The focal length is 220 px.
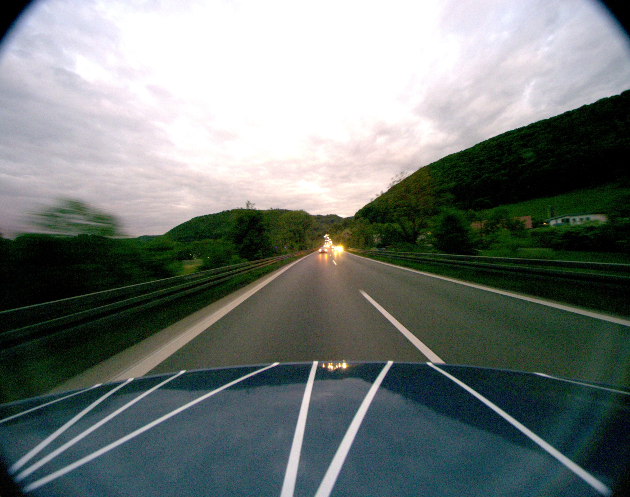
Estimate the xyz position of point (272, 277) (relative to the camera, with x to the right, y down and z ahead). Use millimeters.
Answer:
(-2594, 1556, 13008)

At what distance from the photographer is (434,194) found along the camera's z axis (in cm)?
3068

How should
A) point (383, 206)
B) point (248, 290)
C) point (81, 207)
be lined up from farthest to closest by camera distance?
point (383, 206), point (81, 207), point (248, 290)

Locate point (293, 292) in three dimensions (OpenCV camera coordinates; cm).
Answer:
(-87, 158, 846)

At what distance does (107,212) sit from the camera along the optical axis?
10467 millimetres

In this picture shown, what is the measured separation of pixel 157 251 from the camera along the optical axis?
1337 centimetres

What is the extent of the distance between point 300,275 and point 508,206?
86.7 metres

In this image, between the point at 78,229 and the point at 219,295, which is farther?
the point at 78,229

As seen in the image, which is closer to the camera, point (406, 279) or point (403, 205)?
point (406, 279)

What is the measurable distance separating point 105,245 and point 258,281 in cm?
687

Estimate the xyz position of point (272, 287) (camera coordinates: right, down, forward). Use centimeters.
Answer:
(-190, 159, 963)

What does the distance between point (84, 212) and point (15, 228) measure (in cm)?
255

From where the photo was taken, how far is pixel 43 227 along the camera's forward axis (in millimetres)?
8991

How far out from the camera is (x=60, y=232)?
941 cm

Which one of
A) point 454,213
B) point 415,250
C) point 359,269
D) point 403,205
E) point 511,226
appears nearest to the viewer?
point 359,269

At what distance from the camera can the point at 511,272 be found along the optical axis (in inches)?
279

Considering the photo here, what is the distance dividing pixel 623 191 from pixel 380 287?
70.2 metres

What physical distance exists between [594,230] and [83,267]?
88695 mm

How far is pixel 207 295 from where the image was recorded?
7.30 m

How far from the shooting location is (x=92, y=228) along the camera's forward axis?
10214 mm

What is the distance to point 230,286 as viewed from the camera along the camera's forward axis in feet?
27.9

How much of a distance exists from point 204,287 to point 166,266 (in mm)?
7886
